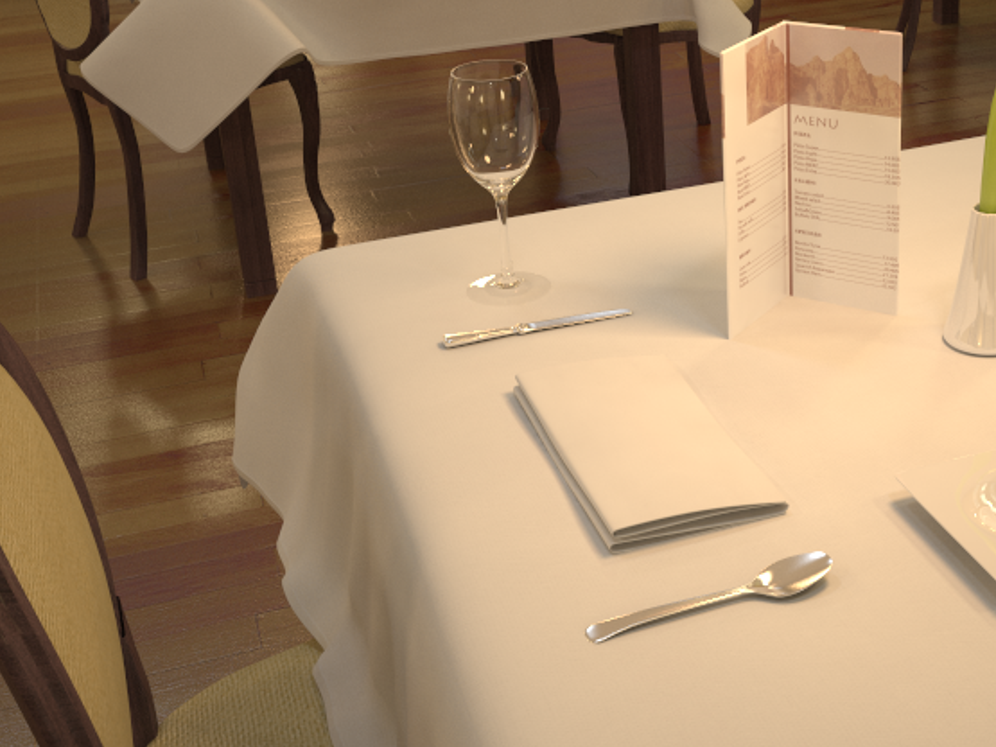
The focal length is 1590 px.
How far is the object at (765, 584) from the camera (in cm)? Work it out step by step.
Edges: (589, 642), (832, 560)
Real span: about 17.6 cm
Span in pixels = sqrt((832 - 589)^2 + (642 - 560)^2) = 256 px
Depth = focal length * real span / span in pixels = 1590 * 17.6 / 256 = 109.3 cm
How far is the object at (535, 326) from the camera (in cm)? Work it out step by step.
Edges: (441, 342), (630, 313)
Real span: about 18.2 cm
Span in pixels = sqrt((630 - 441)^2 + (342 - 313)^2) = 191 px
Depth = focal length * real span / span in pixels = 1590 * 18.2 / 191 = 151.5 cm
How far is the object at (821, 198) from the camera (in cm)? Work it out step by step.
Edges: (811, 23), (811, 299)
Real span: about 25.6 cm
Span in pixels = 299 - 23 = 276 px
Depth = focal length * real span / span in pixels = 1590 * 25.6 / 276 = 147.5 cm
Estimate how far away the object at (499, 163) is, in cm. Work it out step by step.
Edges: (489, 58), (512, 295)
Real span: about 23.3 cm
Span in pixels = sqrt((512 - 489)^2 + (295 - 58)^2) = 238 px
Depth = focal length * real span / span in pixels = 1590 * 23.3 / 238 = 155.7 cm
